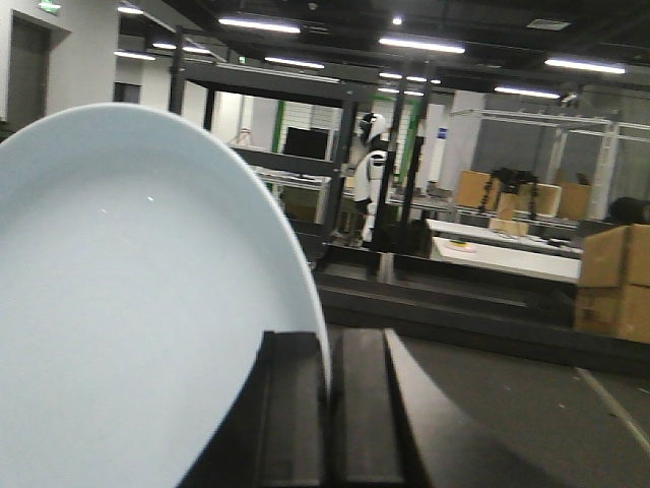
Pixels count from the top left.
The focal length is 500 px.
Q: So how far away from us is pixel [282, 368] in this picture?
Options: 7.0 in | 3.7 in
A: 3.7 in
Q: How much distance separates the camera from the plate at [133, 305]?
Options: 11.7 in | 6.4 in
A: 6.4 in
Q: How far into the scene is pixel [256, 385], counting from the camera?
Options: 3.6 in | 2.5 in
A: 3.6 in
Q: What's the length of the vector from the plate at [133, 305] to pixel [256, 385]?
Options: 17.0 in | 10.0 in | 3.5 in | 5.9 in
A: 3.5 in
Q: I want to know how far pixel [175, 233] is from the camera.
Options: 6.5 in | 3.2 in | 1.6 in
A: 6.5 in
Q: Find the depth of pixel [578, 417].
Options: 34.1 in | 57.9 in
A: 34.1 in
